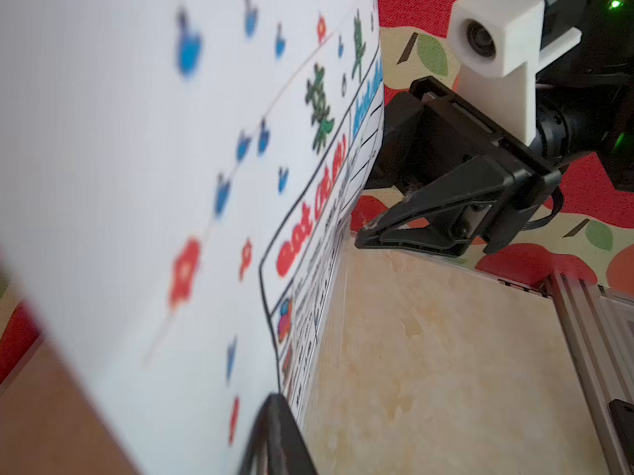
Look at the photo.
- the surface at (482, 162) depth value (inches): 9
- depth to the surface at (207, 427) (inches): 3
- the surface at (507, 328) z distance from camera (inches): 26
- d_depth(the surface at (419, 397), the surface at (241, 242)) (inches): 19
